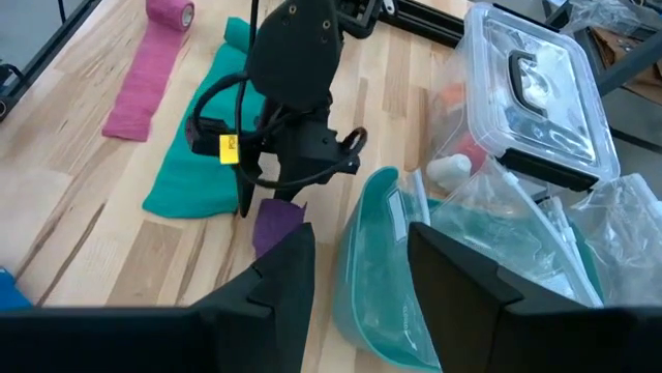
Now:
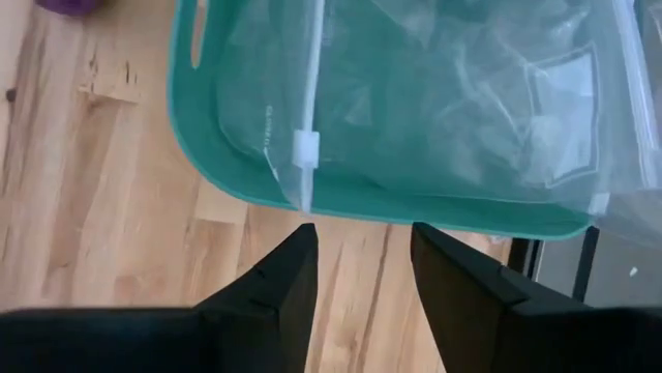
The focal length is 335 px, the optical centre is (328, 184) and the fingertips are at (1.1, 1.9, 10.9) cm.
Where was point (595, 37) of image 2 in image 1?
[563, 265]
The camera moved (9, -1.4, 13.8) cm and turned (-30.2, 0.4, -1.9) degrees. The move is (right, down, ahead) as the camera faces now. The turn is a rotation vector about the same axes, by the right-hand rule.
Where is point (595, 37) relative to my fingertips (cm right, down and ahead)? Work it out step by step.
Match in image 1: (563, 265)
Lens distortion: small
With the camera's turn undone = (563, 265) rotated by (30.2, -0.4, 1.9) degrees = (562, 92)
Parallax in y = 92 - 37 = 55 px
Pixels from centre = 92 - 184 = -92 px
Depth = (focal length · move down - pixels from centre · move ahead) / parallax = (335 · (-1.4) - (-92) · 13.8) / 55 = (-469 - (-1269.6)) / 55 = 800.6 / 55 = 14.6 cm
Right of the camera ≈ 11.8 cm
Down from the camera ≈ -6.5 cm
Offset = (right, down, depth) - fingertips = (11.8, -6.5, 14.6) - (1.1, 1.9, 10.9) = (10.7, -8.4, 3.7) cm
Between the fingers? no
